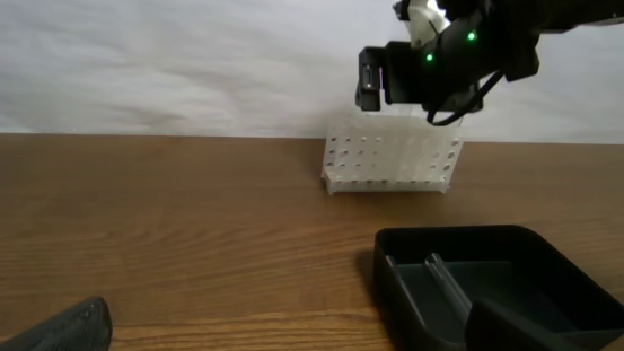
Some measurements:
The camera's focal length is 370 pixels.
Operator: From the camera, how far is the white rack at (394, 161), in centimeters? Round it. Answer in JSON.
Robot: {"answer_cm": 50}
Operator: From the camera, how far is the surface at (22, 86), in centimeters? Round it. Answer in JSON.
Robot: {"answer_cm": 53}
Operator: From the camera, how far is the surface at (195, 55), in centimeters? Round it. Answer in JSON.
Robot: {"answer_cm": 56}
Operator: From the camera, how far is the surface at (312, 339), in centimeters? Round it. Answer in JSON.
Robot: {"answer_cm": 29}
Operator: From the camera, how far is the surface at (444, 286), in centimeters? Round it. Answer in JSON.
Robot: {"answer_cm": 36}
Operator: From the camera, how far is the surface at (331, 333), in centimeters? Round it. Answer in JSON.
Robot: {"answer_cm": 30}
